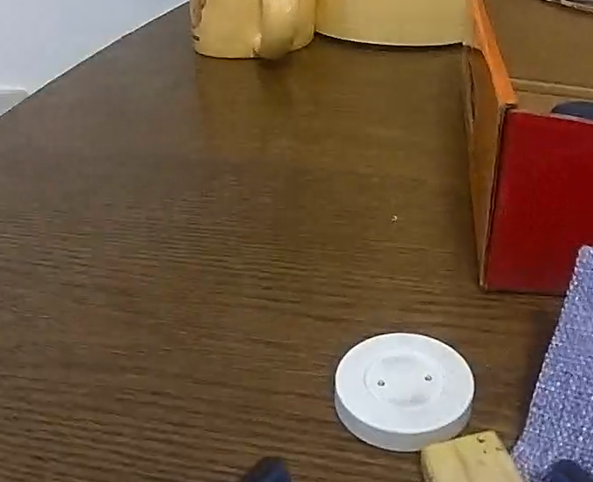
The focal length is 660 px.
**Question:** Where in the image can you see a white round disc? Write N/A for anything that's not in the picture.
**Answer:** (x=406, y=392)

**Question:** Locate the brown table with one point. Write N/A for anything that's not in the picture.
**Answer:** (x=75, y=271)

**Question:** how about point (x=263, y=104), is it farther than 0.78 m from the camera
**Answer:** no

